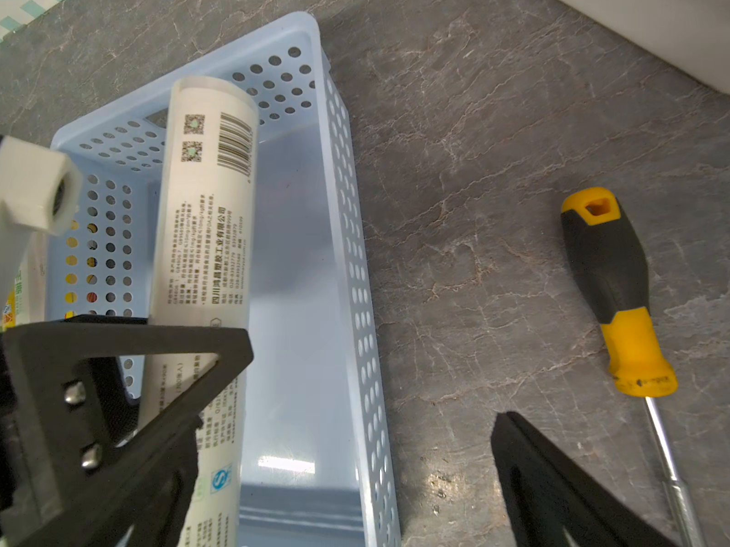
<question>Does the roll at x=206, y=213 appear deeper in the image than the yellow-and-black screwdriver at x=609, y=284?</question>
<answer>No</answer>
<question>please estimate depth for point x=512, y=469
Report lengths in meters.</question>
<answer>Roughly 0.09 m from the viewpoint.</answer>
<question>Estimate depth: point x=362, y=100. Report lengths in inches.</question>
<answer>Close to 10 in.</answer>
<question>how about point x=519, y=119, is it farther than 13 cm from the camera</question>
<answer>Yes</answer>
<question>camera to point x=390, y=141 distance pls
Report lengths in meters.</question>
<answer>0.25 m, roughly.</answer>
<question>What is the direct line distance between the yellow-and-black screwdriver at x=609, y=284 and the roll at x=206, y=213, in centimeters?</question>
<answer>About 21 cm apart.</answer>
